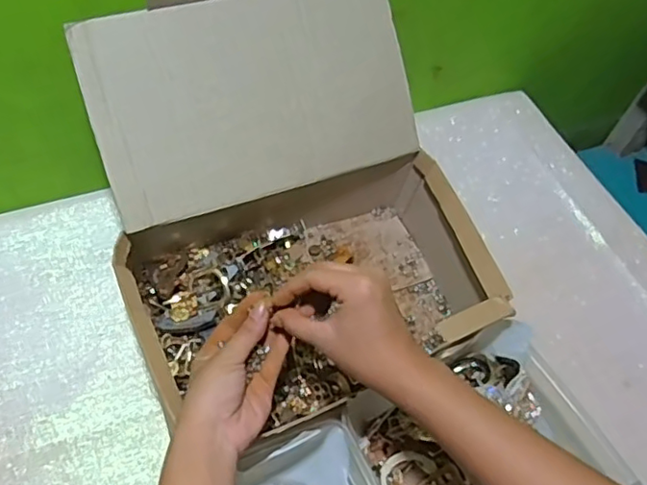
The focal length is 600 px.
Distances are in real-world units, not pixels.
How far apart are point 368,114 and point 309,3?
0.408 ft

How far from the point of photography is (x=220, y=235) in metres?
0.621

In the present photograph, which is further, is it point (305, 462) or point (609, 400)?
point (609, 400)

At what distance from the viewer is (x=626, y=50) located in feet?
3.037

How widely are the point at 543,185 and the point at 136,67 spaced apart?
1.686 feet

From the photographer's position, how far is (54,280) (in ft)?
2.047

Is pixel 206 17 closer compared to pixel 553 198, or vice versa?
pixel 206 17

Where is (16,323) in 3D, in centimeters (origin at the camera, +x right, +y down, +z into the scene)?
(-31.1, 8.2, 59.2)

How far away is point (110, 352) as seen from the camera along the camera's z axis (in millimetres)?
588

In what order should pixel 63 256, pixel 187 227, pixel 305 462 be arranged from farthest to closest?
pixel 63 256 → pixel 187 227 → pixel 305 462

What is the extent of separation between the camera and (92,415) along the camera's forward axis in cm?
55.0

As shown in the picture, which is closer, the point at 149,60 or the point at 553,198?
the point at 149,60

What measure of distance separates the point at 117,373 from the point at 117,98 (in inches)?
10.34

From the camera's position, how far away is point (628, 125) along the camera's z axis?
1.020 meters

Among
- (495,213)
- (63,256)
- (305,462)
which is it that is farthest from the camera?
(495,213)

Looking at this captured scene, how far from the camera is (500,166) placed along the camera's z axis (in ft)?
2.589

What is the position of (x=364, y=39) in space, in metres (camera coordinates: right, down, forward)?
(0.040, -0.203, 0.600)

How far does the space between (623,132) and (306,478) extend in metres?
0.830

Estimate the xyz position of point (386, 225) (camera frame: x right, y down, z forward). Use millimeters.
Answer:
(73, -21, 712)

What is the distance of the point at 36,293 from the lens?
2.013ft

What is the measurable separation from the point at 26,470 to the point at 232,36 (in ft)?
1.433

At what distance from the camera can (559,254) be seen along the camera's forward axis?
72.6 centimetres

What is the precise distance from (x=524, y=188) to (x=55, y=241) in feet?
1.859
